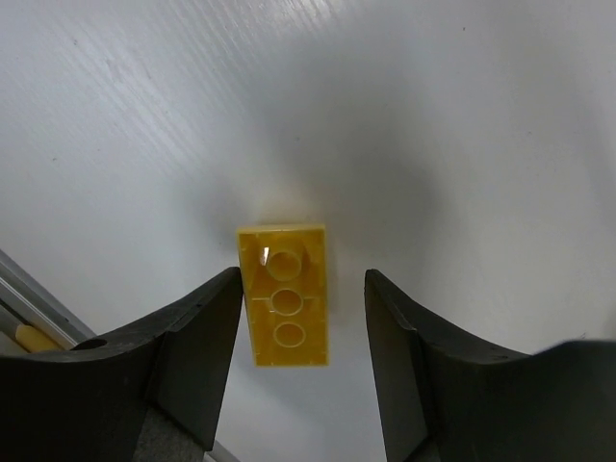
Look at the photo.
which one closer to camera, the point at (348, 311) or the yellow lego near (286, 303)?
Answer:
yellow lego near (286, 303)
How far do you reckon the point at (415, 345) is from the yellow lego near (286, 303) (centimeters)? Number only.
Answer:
7
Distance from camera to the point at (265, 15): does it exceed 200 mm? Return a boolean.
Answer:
false
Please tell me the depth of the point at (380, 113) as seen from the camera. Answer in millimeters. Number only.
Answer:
135
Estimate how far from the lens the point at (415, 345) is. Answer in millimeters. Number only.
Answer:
76
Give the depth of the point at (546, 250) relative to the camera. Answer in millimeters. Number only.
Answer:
157
